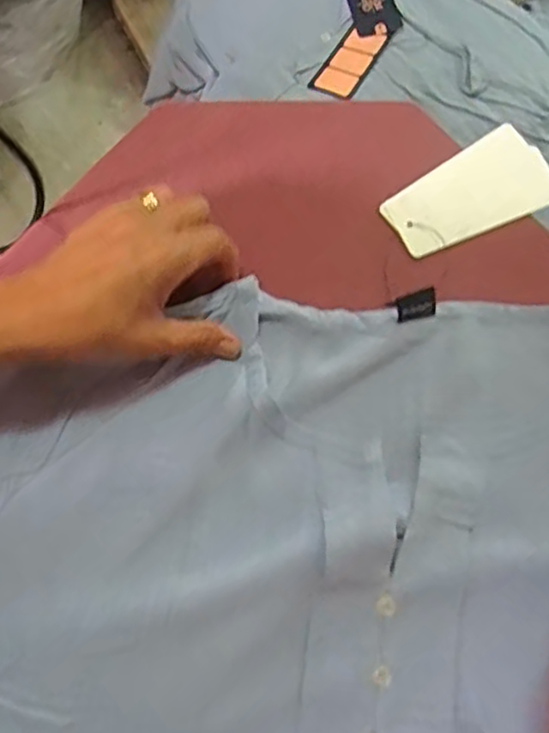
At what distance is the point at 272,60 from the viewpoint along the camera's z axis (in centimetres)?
64.3

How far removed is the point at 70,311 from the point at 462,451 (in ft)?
0.768

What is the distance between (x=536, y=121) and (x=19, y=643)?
602 mm

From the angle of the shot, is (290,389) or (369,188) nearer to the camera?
(290,389)

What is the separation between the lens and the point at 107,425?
386 mm

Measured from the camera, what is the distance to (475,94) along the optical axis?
0.624 metres

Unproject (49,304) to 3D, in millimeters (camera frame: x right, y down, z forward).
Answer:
(-114, -32, 332)

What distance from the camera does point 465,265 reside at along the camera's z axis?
1.428 ft

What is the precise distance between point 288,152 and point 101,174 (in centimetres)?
12.8

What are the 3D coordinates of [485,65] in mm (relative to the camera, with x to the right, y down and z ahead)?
(203, -290, 635)

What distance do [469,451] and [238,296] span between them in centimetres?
16.5

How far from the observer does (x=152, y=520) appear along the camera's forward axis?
0.367m

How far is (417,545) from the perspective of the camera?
367mm

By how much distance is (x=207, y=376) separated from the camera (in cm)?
39.8

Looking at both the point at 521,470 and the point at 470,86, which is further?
the point at 470,86

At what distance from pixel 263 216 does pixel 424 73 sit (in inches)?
11.57

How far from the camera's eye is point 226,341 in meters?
0.398

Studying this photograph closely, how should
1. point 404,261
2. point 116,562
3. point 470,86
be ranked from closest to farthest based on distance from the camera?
point 116,562 → point 404,261 → point 470,86

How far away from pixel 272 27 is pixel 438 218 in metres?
0.359

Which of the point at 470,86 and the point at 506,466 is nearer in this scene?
the point at 506,466

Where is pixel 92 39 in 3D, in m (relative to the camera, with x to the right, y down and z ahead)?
(-0.415, -0.744, 1.476)

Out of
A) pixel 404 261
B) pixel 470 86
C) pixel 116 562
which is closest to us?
pixel 116 562

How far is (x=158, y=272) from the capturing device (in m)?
0.348
